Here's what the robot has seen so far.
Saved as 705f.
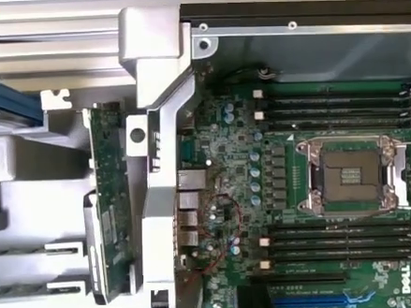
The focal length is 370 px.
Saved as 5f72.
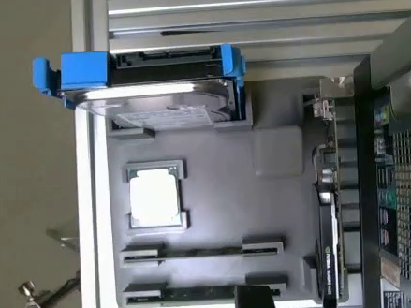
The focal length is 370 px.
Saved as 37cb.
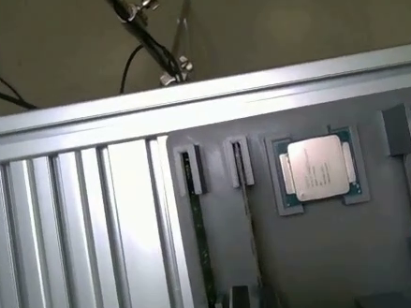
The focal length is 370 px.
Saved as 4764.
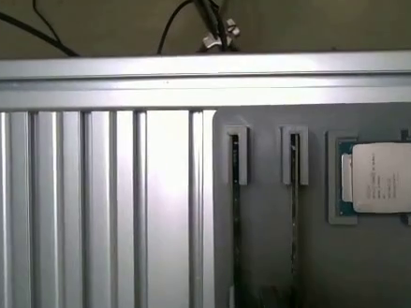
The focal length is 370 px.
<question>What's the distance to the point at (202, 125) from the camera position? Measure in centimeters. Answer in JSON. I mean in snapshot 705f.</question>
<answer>{"answer_cm": 36.0}</answer>
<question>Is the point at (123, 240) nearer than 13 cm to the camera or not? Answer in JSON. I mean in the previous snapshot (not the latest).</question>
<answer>{"answer": false}</answer>
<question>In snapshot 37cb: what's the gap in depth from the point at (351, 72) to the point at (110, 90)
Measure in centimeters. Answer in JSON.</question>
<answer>{"answer_cm": 87.0}</answer>
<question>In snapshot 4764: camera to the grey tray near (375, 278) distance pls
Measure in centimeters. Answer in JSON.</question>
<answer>{"answer_cm": 22.3}</answer>
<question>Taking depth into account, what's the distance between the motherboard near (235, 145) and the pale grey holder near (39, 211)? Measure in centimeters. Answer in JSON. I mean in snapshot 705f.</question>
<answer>{"answer_cm": 20.2}</answer>
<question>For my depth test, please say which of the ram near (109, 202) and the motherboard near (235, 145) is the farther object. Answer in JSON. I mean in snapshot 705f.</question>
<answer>{"answer": "motherboard"}</answer>
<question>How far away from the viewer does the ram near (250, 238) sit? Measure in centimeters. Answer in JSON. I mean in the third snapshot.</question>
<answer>{"answer_cm": 26.2}</answer>
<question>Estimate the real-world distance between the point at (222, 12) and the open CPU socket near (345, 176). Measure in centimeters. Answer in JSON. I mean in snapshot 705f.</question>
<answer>{"answer_cm": 21.3}</answer>
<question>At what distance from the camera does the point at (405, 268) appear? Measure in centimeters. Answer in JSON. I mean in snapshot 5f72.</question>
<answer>{"answer_cm": 26.6}</answer>
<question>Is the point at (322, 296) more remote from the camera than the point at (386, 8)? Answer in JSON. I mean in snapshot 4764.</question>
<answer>{"answer": false}</answer>
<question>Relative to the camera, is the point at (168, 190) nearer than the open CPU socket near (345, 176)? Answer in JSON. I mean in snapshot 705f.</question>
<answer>{"answer": true}</answer>
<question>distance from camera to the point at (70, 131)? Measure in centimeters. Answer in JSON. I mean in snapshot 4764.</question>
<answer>{"answer_cm": 26.2}</answer>
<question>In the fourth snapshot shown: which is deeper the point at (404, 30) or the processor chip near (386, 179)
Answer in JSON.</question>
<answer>{"answer": "point at (404, 30)"}</answer>
